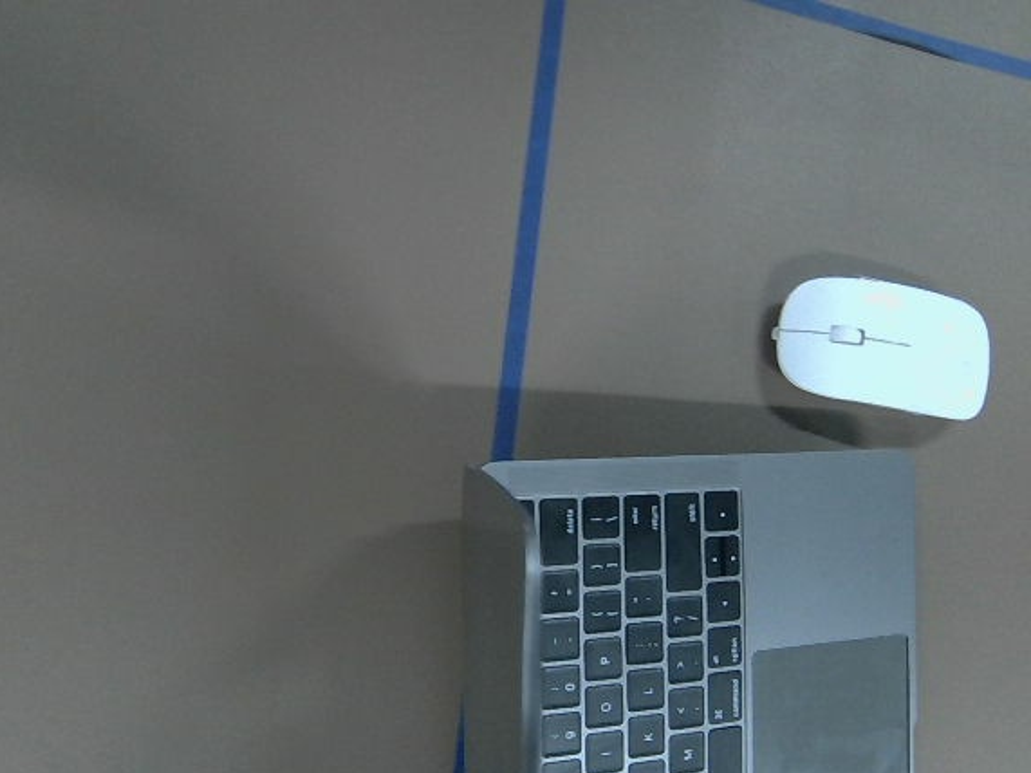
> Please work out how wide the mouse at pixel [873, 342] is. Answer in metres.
0.057 m
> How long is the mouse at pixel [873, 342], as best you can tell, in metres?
0.108 m
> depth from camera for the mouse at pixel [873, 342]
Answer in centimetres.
38.5 cm
